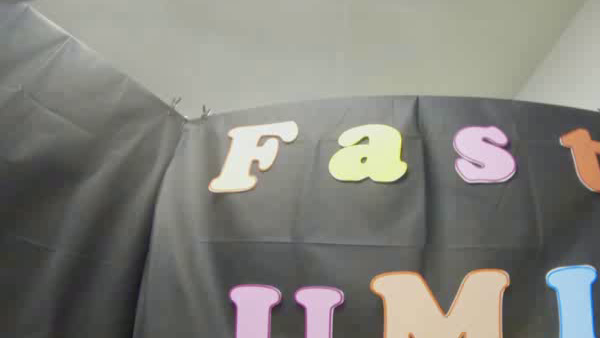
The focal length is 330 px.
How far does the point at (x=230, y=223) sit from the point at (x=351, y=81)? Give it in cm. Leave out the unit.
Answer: 182.1
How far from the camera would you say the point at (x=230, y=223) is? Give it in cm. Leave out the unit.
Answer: 94.1
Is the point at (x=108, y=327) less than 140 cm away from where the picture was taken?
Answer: yes
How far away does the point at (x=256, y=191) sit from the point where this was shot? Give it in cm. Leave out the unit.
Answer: 98.1
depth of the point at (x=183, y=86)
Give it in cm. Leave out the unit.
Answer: 244.5
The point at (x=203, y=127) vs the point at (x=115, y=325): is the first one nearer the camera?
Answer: no
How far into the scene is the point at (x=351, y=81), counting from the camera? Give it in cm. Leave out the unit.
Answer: 239.3
